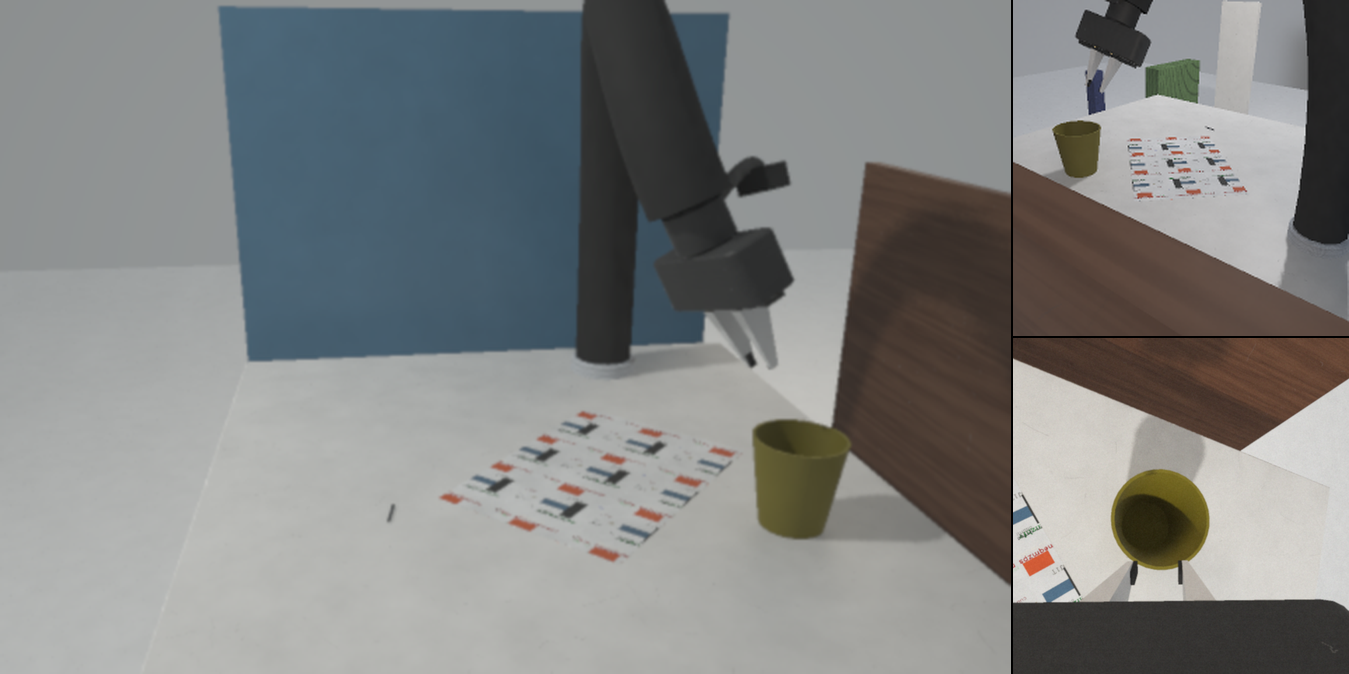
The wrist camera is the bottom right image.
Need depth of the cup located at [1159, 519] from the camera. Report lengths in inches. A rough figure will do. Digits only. 12
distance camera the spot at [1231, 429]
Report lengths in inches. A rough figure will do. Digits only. 28
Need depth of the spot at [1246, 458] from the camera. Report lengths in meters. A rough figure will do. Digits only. 0.37
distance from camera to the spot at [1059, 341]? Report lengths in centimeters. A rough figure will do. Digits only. 55
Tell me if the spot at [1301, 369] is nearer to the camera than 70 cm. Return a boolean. True
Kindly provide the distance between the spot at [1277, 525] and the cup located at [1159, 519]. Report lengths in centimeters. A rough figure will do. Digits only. 17
